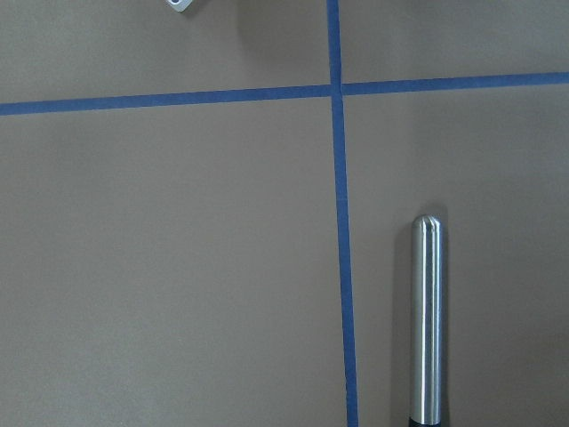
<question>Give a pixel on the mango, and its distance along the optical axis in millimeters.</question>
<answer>I can't tell, because I don't see any mango.</answer>
<question>Find the distance between the spot at pixel [261, 289] and the camera.</question>
<answer>In camera coordinates, the spot at pixel [261, 289] has a depth of 362 millimetres.</answer>
<question>Camera-to-muddler near [428, 321] range?</question>
<answer>The estimated depth of the muddler near [428, 321] from the camera is 352 millimetres.</answer>
